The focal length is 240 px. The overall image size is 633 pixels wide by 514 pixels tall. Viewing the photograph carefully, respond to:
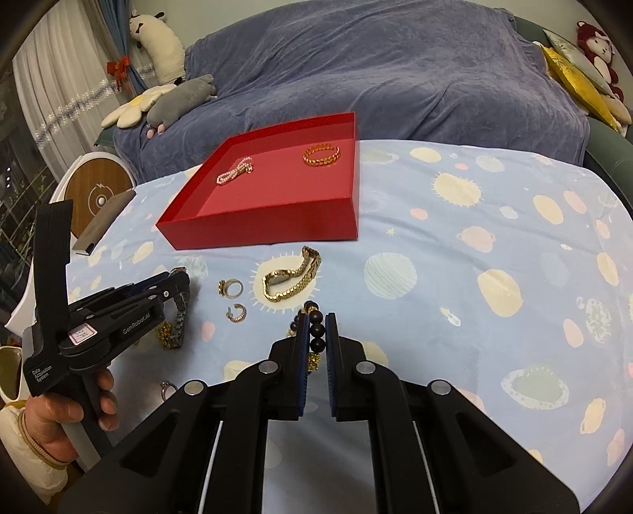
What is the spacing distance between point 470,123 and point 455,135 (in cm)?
7.2

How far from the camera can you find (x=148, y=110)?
89.6 centimetres

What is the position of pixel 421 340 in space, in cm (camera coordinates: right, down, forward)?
(7.6, 6.1, 15.9)

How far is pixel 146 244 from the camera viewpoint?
32.0 centimetres

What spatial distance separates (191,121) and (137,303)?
1059 mm

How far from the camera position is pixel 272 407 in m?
0.062

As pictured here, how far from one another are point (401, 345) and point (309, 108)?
78.5 cm

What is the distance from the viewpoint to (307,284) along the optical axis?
214mm

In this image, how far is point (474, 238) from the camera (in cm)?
20.3

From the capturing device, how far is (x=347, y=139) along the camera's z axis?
0.373 m

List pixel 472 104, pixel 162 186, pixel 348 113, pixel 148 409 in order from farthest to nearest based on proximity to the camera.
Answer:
pixel 472 104 > pixel 162 186 > pixel 348 113 > pixel 148 409

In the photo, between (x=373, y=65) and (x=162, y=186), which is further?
(x=373, y=65)

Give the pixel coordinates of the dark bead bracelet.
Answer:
(317,330)

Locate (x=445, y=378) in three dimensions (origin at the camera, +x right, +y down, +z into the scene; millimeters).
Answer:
(89, 84, 136)

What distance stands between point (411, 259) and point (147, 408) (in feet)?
0.938

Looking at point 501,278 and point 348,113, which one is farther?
point 348,113

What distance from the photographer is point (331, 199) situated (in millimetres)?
196

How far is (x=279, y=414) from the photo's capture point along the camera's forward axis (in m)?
0.062
